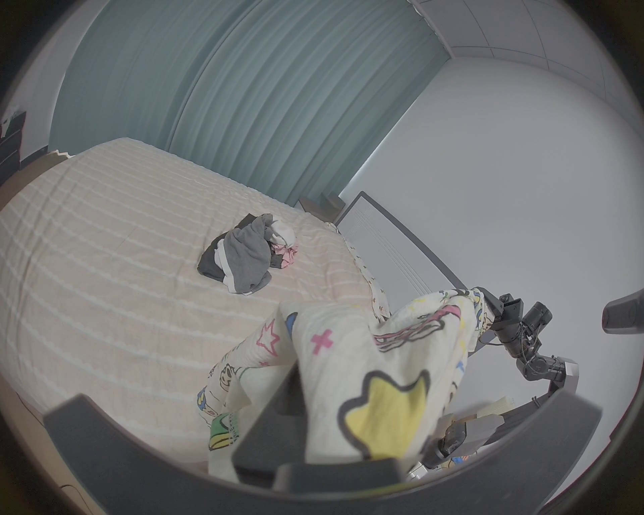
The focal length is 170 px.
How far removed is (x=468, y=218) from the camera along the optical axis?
2.635 ft

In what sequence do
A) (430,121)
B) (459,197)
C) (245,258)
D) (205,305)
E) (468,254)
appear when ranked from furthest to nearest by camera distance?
(430,121), (459,197), (468,254), (245,258), (205,305)

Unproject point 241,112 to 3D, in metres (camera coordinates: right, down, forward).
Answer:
(-0.636, -1.145, 1.044)

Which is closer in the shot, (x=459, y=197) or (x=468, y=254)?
(x=468, y=254)

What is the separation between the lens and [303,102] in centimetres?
113.6

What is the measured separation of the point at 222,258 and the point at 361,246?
1.064m

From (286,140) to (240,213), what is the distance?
0.908 m

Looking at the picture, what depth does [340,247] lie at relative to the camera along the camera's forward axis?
1.103 metres

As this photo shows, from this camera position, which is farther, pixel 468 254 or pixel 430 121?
pixel 430 121

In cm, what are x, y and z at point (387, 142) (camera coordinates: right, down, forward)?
(66.4, -116.4, 150.2)

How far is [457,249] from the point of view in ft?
2.696

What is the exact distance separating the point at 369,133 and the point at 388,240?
1.168m

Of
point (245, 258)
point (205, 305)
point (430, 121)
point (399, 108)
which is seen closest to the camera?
point (205, 305)

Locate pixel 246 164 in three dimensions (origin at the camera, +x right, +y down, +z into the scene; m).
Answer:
(-0.671, -0.819, 1.352)

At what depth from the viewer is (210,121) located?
3.285 feet

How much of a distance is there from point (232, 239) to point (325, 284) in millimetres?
480

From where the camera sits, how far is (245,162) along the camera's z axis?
4.376 ft

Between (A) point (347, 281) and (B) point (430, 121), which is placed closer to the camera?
(A) point (347, 281)

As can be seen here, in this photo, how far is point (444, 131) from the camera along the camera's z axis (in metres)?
1.005

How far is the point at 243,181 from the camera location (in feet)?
4.735

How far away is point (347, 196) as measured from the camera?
1755 mm

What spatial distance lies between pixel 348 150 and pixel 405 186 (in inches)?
29.59

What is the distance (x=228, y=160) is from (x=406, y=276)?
1656mm
